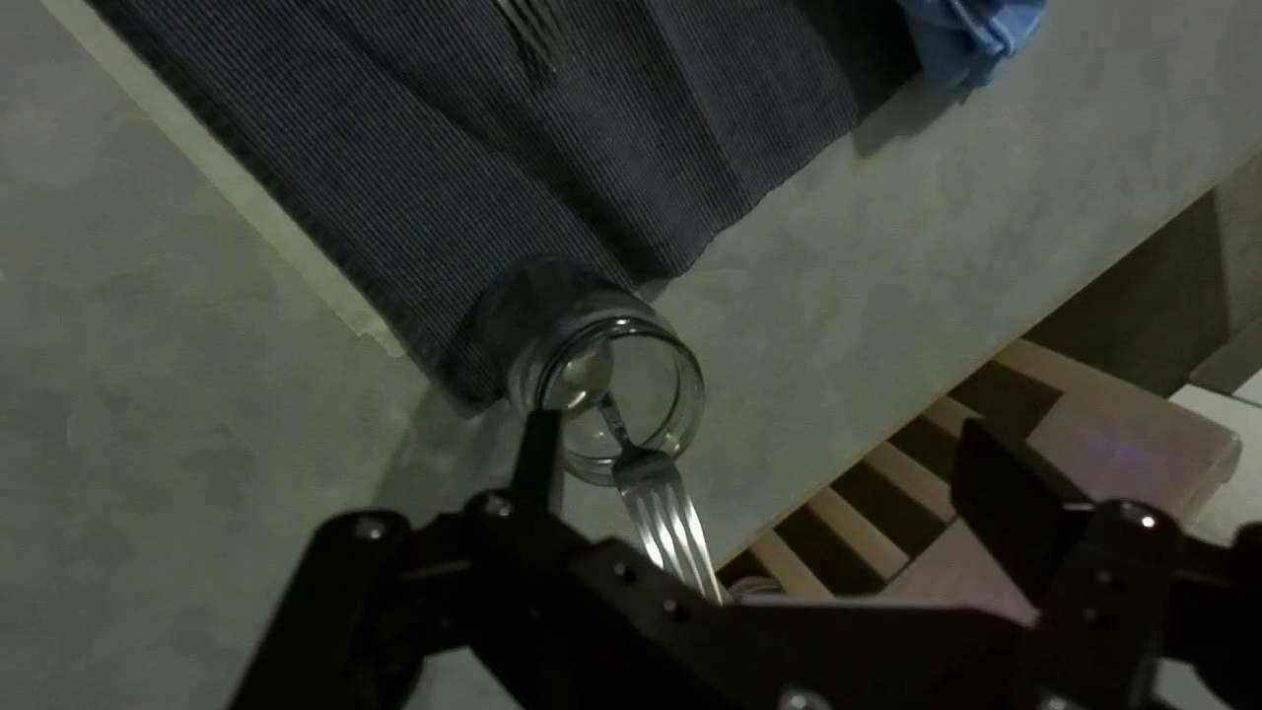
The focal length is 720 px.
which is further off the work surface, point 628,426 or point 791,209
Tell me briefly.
It's point 628,426.
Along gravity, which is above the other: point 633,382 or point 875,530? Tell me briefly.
Point 633,382 is higher.
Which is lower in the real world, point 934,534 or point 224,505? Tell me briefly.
It's point 224,505.
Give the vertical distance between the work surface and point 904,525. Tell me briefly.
It's 0.8 in up.
